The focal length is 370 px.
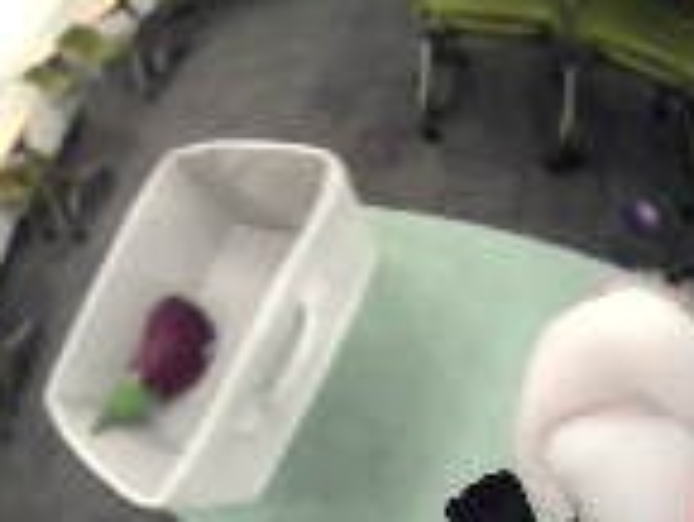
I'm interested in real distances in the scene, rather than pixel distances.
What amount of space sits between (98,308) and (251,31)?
8.027ft

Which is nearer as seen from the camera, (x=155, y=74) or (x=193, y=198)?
(x=193, y=198)

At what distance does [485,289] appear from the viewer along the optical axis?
1.382 ft

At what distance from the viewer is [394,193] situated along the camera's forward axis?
1.419 meters

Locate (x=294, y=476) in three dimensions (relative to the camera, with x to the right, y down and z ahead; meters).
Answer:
(-0.040, 0.223, 0.353)

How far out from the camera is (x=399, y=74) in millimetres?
1709

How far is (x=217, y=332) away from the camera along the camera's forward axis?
16.38 inches

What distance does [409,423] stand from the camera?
36.6cm

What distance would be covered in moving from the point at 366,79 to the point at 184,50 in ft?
4.798

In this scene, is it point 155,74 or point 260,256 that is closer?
point 260,256

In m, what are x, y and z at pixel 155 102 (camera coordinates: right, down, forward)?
(-1.106, -1.084, 2.156)

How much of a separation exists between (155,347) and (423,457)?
0.303 meters

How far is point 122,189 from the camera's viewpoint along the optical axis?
1.857m

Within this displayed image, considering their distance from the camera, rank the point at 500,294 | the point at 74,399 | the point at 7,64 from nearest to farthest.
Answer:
the point at 74,399 → the point at 500,294 → the point at 7,64

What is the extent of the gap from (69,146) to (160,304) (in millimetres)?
2805

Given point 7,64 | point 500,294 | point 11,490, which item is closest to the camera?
point 500,294

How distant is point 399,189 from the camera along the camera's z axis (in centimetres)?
142.4

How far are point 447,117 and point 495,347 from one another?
1.330 meters

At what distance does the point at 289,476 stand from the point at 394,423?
4.84 inches

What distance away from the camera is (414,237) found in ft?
1.519

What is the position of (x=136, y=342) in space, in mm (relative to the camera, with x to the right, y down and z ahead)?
(-235, 89, 371)

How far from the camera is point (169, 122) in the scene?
2.006 metres

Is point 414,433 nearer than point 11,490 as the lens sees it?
Yes
